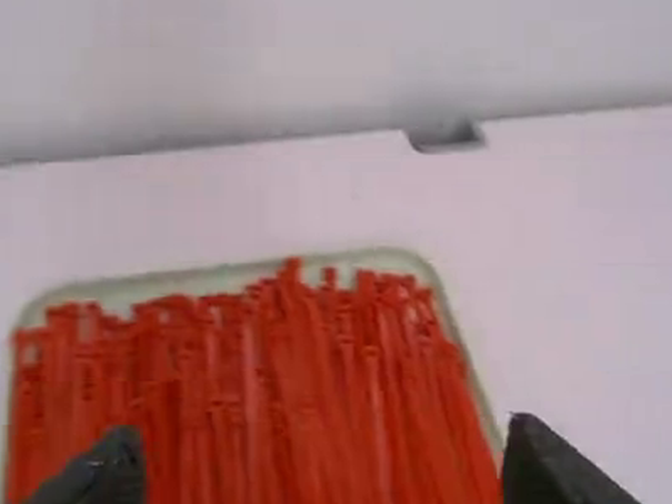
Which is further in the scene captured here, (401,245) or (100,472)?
(401,245)

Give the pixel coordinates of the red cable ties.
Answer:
[275, 396]

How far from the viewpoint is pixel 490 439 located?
0.374 m

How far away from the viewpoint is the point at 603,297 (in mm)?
452

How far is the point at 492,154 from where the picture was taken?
53.4cm

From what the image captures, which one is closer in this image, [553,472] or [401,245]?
[553,472]

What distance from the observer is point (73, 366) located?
0.363 m

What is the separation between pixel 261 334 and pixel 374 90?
0.235m

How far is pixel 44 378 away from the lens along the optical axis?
14.21 inches

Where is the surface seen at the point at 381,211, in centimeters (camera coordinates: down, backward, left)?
(-3.0, -48.3, -3.3)

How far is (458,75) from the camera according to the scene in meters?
0.535

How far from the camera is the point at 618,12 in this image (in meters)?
0.525

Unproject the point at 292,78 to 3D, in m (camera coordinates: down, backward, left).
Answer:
(-0.133, -0.498, 0.034)

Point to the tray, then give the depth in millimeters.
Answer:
(108, 287), 408 millimeters

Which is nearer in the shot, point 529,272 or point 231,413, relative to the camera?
point 231,413

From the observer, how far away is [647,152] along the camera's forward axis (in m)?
0.554

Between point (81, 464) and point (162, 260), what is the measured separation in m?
0.367

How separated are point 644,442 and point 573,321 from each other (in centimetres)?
8.4

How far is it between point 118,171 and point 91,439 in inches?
8.35
